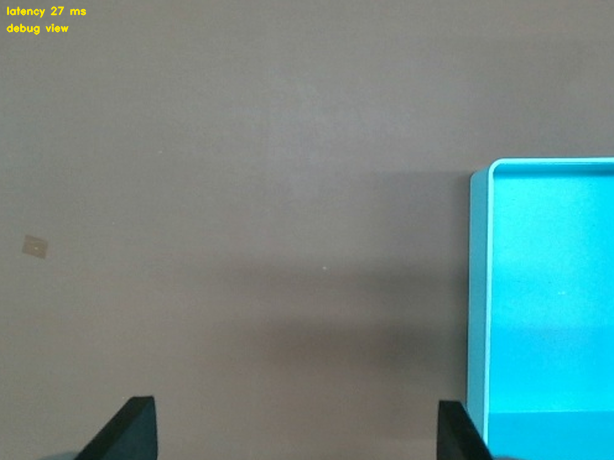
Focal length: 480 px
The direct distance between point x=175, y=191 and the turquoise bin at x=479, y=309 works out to 378 millimetres.
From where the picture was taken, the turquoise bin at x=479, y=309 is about 511 millimetres away.
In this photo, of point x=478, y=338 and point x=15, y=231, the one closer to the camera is point x=478, y=338.
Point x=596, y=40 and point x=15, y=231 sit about 728 millimetres from each other.
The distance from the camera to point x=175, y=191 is 585 millimetres.
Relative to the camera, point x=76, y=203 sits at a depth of 594 millimetres.
